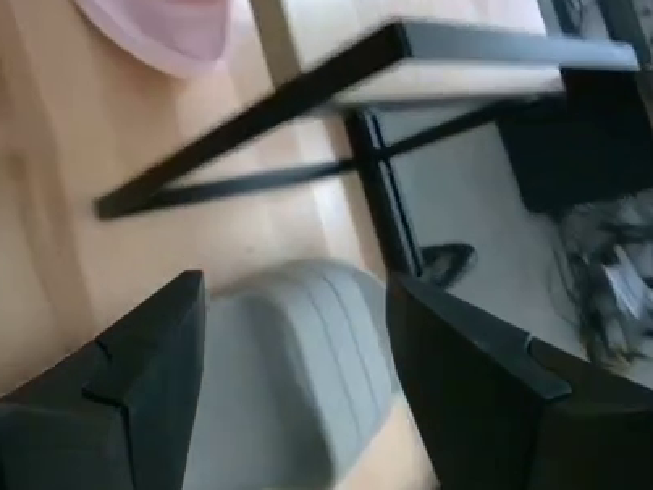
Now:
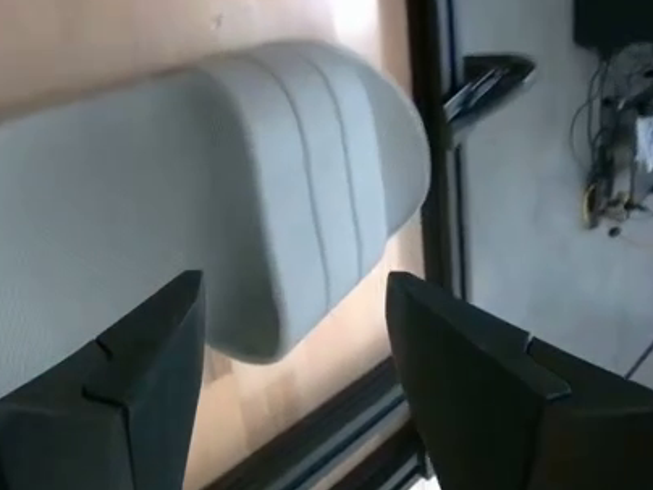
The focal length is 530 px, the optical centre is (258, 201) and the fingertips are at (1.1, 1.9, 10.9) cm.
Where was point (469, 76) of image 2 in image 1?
[427, 263]
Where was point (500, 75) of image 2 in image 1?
[450, 258]
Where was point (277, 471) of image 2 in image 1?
out of view
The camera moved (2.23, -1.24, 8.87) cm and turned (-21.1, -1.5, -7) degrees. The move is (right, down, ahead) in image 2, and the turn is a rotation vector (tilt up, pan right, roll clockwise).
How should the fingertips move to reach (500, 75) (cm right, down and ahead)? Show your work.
In image 1: (450, 258)
Lens distortion: small
Without the rotation = (450, 258) rotated by (21.1, 1.5, 7) degrees = (474, 85)
Disparity in x = 474 − 500 = -26 px
Pixels from centre = 474 − 258 = 216 px
Depth = (focal length × move right − pixels from centre × move ahead) / disparity = (530 × 2.23 − 216 × 8.87) / (-26) = (1181.9 − 1915.92) / (-26) = -734.02 / (-26) = 28.2 cm
Right of the camera = (x − centre x) × depth / focal length = (500 − 258) × 28.2 / 530 = 12.9 cm
Down from the camera = (y − centre y) × depth / focal length = (75 − 201) × 28.2 / 530 = -6.7 cm
From the fingertips = (right, down, depth) − fingertips = (12.9, -6.7, 28.2) − (1.1, 1.9, 10.9) = (11.8, -8.6, 17.3) cm
Would the fingertips close on that exact spot? no
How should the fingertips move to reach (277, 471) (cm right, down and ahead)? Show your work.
In image 1: out of view, so can't triangulate
Depth by eye ≈ 24.4 cm
Right of the camera = (x − centre x) × depth / focal length = (277 − 258) × 24.4 / 530 = 0.9 cm
Down from the camera = (y − centre y) × depth / focal length = (471 − 201) × 24.4 / 530 = 12.4 cm
From the fingertips = (right, down, depth) − fingertips = (0.9, 12.4, 24.4) − (1.1, 1.9, 10.9) = (-0.2, 10.5, 13.5) cm
Would the fingertips close on that exact spot? no
